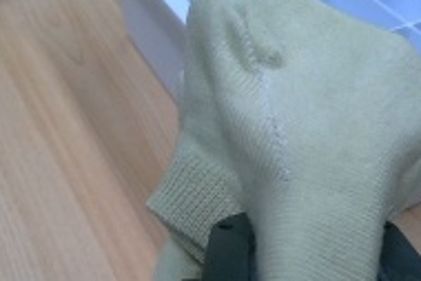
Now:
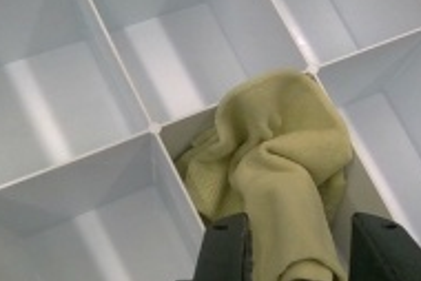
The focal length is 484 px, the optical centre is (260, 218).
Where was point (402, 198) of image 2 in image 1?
out of view
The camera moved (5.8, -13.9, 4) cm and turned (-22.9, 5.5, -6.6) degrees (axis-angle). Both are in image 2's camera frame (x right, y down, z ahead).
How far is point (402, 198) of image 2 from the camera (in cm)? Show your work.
In image 1: out of view, so can't triangulate
Estimated depth ≈ 22.0 cm
